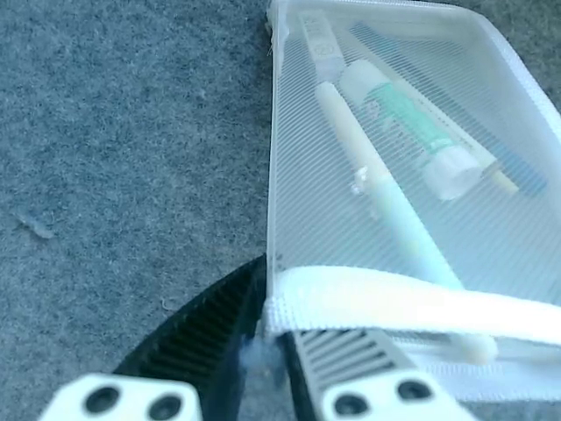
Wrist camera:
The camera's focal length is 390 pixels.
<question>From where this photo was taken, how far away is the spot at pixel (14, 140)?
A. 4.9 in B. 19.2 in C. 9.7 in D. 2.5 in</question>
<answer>C. 9.7 in</answer>
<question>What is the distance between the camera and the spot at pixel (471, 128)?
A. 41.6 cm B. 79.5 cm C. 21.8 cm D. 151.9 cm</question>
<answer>C. 21.8 cm</answer>
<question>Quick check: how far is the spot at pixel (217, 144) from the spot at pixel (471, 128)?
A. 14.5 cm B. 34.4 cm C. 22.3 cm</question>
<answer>A. 14.5 cm</answer>
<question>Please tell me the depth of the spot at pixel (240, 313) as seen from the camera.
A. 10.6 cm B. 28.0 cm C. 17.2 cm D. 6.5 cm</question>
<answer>A. 10.6 cm</answer>
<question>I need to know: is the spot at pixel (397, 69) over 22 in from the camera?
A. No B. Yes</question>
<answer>A. No</answer>
